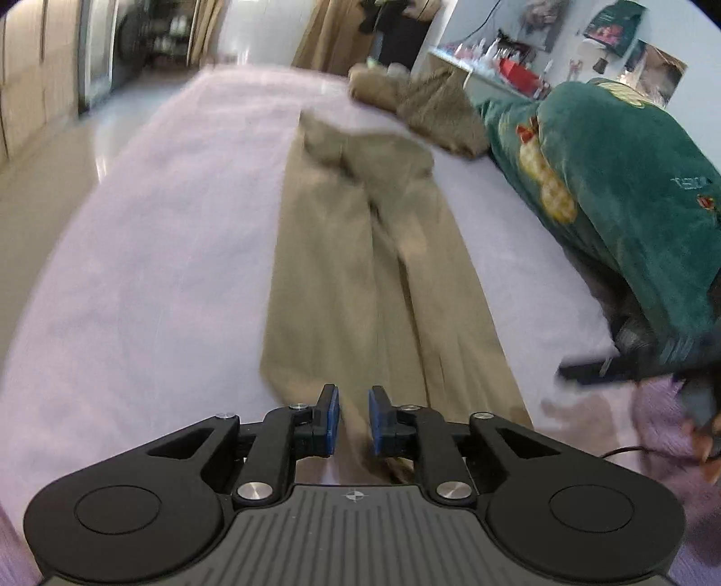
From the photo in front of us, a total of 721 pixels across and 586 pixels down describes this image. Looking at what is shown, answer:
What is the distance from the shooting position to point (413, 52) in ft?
5.519

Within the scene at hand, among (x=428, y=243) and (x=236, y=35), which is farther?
(x=236, y=35)

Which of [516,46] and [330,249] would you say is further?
[516,46]

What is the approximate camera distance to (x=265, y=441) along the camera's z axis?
79mm

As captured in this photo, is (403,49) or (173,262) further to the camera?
(403,49)

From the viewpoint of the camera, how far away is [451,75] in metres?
0.627

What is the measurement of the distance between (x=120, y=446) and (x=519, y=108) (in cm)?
96.7

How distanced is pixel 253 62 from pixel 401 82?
260.3cm

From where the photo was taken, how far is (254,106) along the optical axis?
524 mm

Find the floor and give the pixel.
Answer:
(40, 189)

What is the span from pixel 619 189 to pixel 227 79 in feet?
2.762

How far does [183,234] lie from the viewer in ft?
0.967

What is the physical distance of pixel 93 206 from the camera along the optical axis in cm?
29.8

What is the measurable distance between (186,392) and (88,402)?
0.085 meters

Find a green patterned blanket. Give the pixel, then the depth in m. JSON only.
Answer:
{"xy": [608, 180], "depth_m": 0.431}

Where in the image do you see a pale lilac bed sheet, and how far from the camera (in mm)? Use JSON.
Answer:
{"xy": [157, 270], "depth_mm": 265}

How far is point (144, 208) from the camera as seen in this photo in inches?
12.09

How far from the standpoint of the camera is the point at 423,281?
1.067ft

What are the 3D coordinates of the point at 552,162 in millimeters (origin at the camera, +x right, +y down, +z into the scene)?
(386, -293, 546)

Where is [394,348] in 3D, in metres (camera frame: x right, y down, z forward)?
(0.030, 0.033, 0.282)
